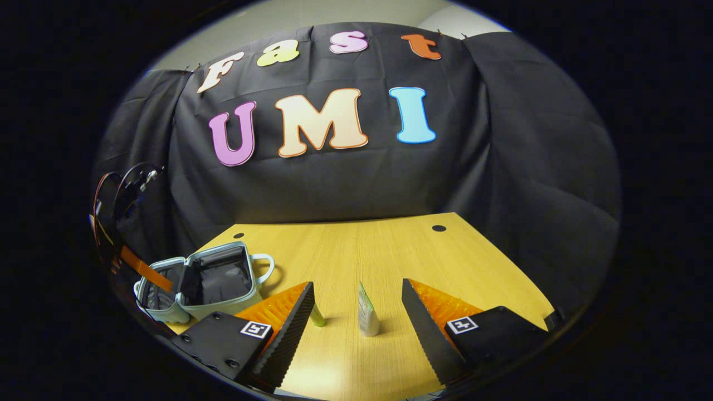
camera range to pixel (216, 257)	458 mm
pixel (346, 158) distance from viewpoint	726 mm
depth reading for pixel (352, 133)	695 mm
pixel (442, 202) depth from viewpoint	797 mm
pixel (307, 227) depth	788 mm
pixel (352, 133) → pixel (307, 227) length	512 mm
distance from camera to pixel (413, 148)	709 mm
